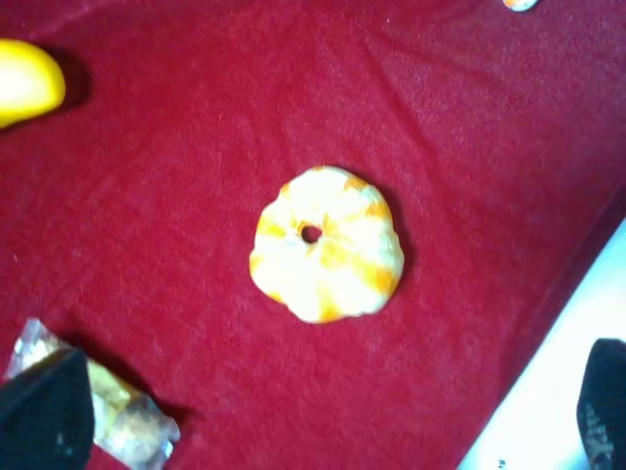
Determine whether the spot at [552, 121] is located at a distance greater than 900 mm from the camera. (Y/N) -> N
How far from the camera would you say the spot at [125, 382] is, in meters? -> Approximately 0.435 m
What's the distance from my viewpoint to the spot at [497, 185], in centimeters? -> Approximately 44.2 cm
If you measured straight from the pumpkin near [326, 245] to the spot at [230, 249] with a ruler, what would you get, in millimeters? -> Approximately 84 mm
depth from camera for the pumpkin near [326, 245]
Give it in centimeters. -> Approximately 40.7 cm
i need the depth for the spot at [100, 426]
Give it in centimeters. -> Approximately 40.9 cm
